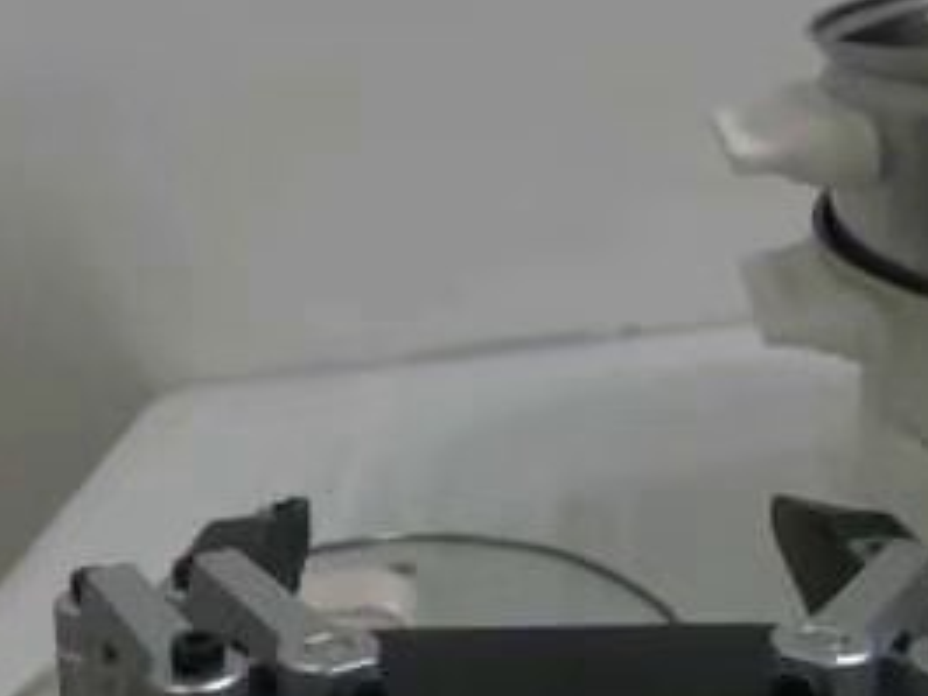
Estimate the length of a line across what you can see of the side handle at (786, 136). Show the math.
True size ≈ 4.6 cm
Edges: (722, 144), (872, 126)
Size in pixels = sqrt((872 - 722)^2 + (144 - 126)^2) = 151 px
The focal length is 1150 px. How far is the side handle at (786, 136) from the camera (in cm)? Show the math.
Distance from the camera = focal length * true size / size in pixels = 1150 * 4.6 / 151 = 35.0 cm
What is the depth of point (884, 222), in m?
0.364
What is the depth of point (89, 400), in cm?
79.0
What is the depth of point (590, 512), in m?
0.543
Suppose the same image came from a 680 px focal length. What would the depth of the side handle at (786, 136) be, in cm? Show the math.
Distance from the camera = focal length * true size / size in pixels = 680 * 4.6 / 151 = 20.7 cm
